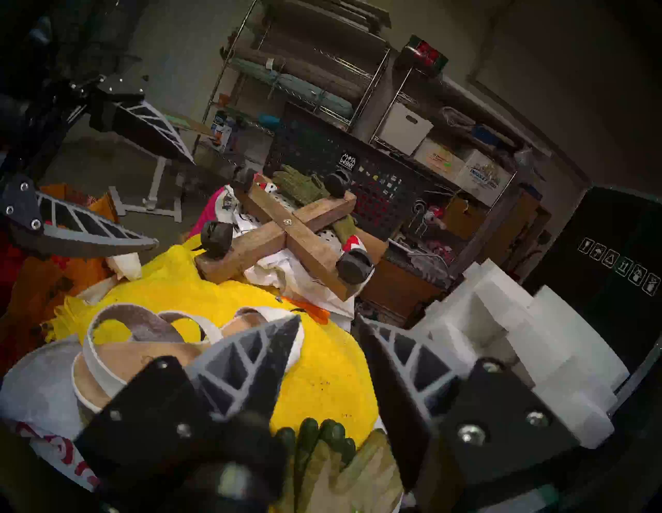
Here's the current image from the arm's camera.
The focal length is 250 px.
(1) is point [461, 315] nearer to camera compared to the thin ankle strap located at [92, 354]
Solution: no
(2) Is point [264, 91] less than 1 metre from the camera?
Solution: no
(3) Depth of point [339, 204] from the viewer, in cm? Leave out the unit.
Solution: 49.8
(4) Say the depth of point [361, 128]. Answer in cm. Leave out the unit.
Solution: 218.3
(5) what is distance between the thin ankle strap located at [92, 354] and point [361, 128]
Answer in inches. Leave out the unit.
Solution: 94.6
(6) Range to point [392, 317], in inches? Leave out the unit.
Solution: 76.3
